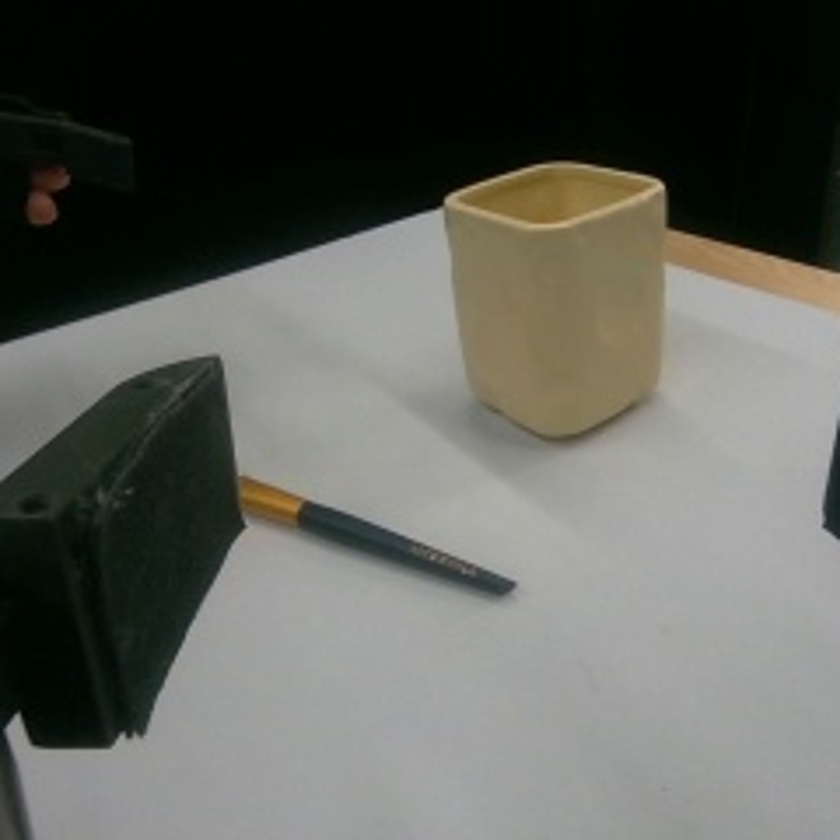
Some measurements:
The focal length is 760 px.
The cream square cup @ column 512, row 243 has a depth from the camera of 32.1 cm.
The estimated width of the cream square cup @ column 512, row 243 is 9.8 cm.
